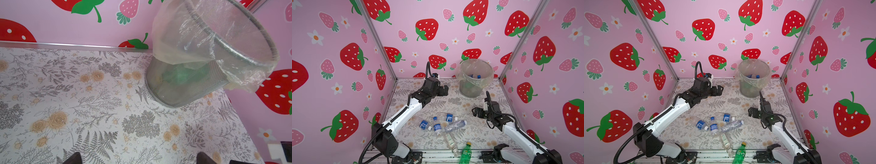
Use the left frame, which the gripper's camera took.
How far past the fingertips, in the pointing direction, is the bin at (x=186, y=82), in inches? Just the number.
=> 9.3
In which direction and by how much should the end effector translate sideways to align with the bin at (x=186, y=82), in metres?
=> right 0.126
